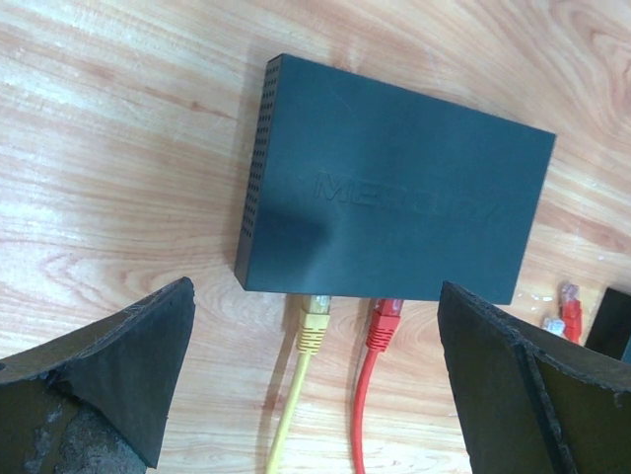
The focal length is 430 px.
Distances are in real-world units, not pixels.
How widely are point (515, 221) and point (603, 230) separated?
11.6cm

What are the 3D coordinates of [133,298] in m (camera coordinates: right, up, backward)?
(-0.082, -0.028, -0.193)

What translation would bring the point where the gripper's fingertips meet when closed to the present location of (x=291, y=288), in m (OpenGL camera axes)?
(-0.010, -0.004, -0.042)

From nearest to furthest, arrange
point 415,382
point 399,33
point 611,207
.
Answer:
point 399,33, point 415,382, point 611,207

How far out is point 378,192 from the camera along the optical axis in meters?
0.20

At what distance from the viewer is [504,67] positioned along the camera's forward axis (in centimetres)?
23.8

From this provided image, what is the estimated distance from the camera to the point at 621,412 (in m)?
0.06

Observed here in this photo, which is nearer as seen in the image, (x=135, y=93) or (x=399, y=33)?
(x=135, y=93)

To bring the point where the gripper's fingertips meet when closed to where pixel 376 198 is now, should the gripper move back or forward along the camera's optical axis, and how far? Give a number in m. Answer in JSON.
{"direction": "forward", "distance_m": 0.049}

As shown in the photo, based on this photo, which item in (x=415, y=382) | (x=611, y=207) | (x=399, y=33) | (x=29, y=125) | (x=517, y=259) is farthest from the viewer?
(x=611, y=207)

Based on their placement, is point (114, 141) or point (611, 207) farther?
point (611, 207)

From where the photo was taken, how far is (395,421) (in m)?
0.27

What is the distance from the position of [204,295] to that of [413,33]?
0.17 meters

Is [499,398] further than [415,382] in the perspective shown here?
No

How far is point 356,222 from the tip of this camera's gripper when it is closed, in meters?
0.06

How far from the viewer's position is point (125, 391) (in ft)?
0.31

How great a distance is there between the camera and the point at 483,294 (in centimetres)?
23.6

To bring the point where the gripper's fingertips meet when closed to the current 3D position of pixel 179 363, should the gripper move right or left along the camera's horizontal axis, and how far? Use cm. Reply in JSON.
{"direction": "left", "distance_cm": 4.3}

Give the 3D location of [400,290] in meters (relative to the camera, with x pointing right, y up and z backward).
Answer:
(0.043, -0.027, -0.214)

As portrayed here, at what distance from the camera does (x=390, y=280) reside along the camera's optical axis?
21.1 centimetres

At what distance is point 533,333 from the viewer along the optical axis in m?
0.10

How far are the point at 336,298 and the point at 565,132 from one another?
0.18 meters

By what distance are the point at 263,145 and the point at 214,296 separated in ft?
0.25

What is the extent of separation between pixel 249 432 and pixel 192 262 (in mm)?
102

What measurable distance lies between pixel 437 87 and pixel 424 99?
0.04 m

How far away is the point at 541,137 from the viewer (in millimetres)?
227

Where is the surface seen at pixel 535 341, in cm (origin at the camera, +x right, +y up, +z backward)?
(4.9, -2.3, -9.4)
